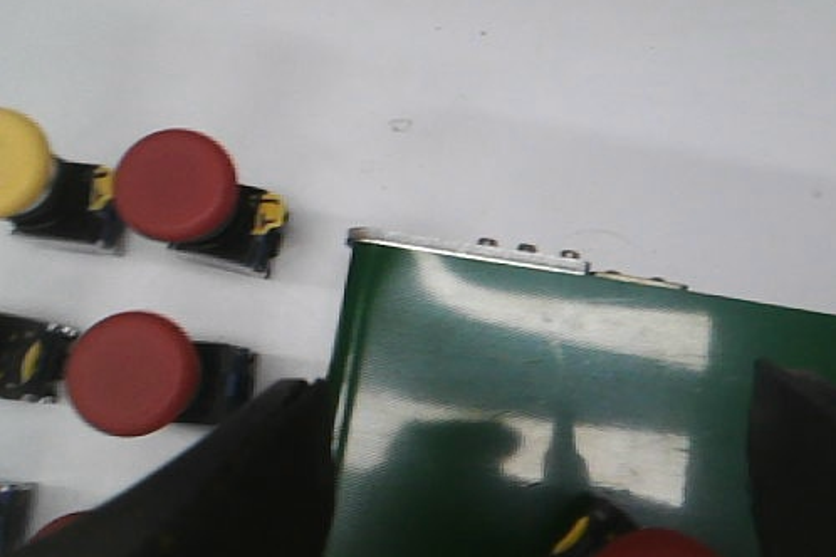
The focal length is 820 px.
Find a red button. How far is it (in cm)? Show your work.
Position in the image: (135, 363)
Edge pixels: (88, 330), (175, 417)
Apparent size = √((175 − 88)² + (417 − 330)²) = 123 px
Actual size ≈ 3.7 cm
Depth = focal length × actual size / apparent size = 820 × 3.7 / 123 = 24.7 cm
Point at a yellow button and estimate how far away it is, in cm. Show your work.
Position in the image: (26, 161)
Edge pixels: (26, 116), (26, 208)
Apparent size = 208 − 116 = 92 px
Actual size ≈ 2.9 cm
Depth = focal length × actual size / apparent size = 820 × 2.9 / 92 = 25.8 cm
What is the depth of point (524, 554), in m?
0.248
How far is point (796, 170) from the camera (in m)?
0.354
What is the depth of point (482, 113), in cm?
35.1
